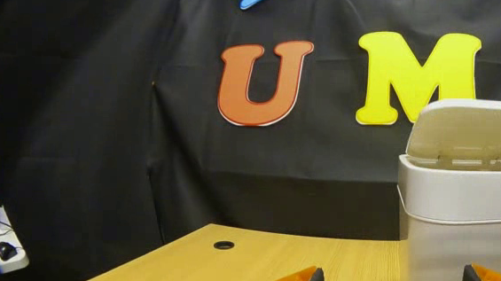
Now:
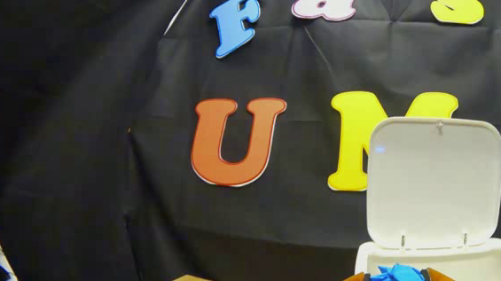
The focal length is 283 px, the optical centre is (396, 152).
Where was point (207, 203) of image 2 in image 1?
[234, 144]
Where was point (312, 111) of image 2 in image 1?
[339, 51]
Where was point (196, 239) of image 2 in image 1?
[221, 183]
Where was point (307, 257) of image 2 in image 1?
[334, 193]
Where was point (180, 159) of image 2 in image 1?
[206, 103]
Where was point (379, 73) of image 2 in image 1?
[405, 15]
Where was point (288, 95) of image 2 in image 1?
[315, 37]
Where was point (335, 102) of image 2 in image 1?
[362, 41]
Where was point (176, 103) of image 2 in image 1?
[200, 53]
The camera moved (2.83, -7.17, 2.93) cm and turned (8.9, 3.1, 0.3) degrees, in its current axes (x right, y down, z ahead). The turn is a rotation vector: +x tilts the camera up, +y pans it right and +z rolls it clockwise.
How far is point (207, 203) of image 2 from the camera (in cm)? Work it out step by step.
Same point in image 1: (234, 144)
Lens distortion: too large to triangulate
Depth: about 64.4 cm
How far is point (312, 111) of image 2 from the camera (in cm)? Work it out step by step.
Same point in image 1: (339, 51)
Lens distortion: too large to triangulate
Depth: about 72.9 cm
